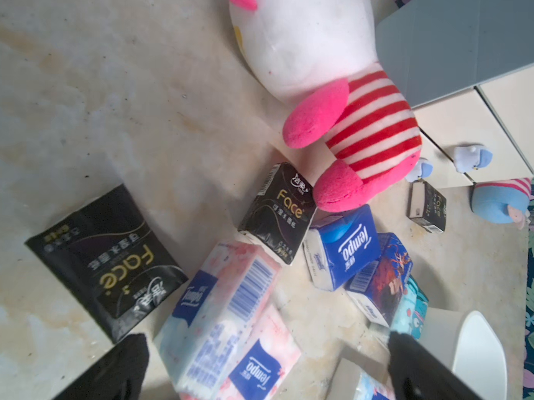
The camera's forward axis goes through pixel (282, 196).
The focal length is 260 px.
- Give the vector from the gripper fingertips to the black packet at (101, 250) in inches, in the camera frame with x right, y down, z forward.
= (-3.4, -1.1, 1.3)
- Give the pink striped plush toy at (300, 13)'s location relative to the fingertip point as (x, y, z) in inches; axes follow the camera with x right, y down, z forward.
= (0.6, -6.0, 2.1)
